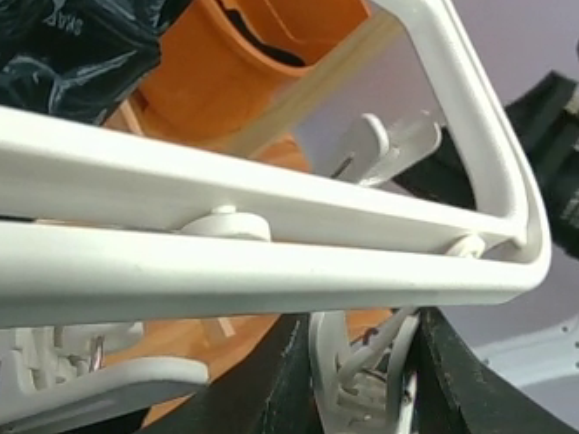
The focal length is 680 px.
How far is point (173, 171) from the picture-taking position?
0.278 feet

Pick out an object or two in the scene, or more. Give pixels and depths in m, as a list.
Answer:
- small white clip (374, 396): 0.142 m

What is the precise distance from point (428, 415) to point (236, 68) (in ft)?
1.809

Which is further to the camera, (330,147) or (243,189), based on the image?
(330,147)

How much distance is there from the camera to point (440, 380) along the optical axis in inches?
3.94

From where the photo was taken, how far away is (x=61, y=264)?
7.5cm

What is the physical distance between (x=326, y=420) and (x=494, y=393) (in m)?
0.058

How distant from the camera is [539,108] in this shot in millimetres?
350

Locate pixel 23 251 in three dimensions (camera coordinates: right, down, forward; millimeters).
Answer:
(-27, 4, 72)

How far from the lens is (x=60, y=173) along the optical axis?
76mm

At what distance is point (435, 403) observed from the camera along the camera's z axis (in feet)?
0.341

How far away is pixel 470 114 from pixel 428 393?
7.2 centimetres

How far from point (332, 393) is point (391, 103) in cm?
70.6

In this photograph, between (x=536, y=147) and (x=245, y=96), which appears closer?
(x=536, y=147)

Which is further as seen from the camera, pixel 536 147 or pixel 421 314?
pixel 536 147

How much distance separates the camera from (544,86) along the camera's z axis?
1.152ft

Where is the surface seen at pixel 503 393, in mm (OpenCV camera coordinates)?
(31, 25, 94)

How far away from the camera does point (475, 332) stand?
34.32 inches
